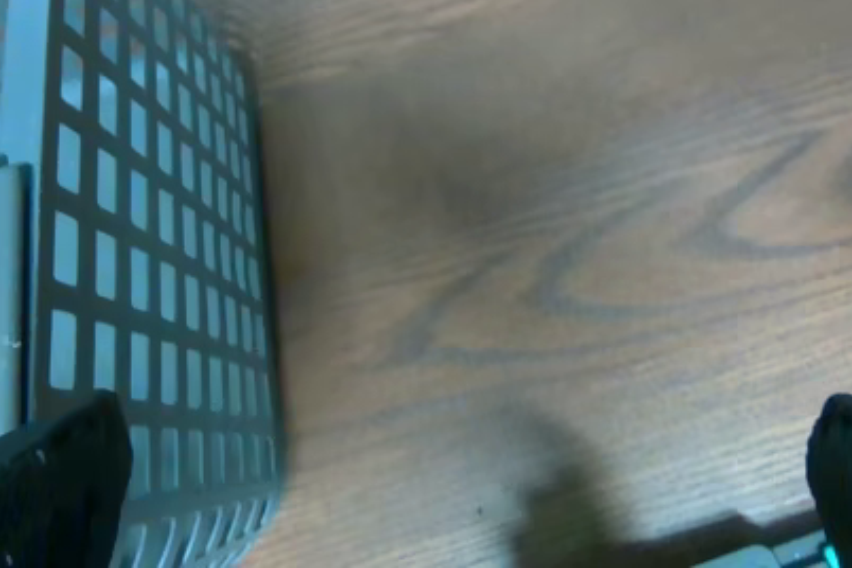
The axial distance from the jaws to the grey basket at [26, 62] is 154 mm.
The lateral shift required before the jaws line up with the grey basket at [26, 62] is 150 mm to the left.
